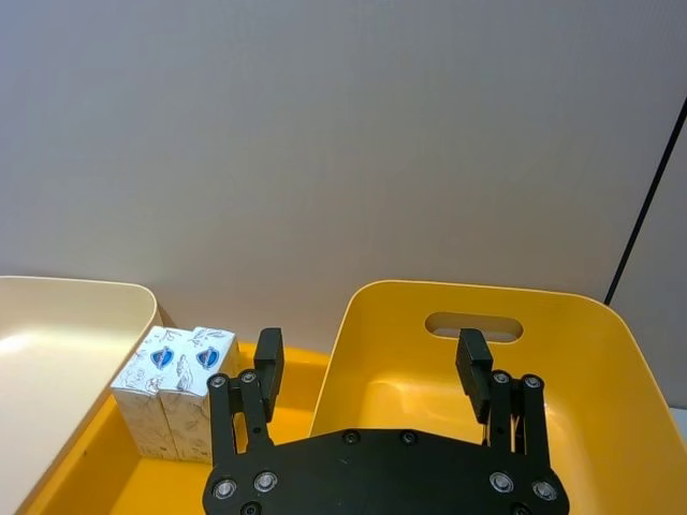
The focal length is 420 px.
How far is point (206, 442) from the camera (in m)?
0.324
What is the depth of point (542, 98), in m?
0.245
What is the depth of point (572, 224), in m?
0.290
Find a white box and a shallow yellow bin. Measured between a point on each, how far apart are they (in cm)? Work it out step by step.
White box: pixel (208, 351), depth ≈ 31.6 cm
Shallow yellow bin: pixel (618, 456), depth ≈ 28.3 cm
Gap across the image ≈ 29.5 cm
Depth gap = 31.6 - 28.3 = 3.3 cm
Straight-line distance = √(gap across the image² + depth gap²) = √(29.5² + 3.3²) = 29.7 cm
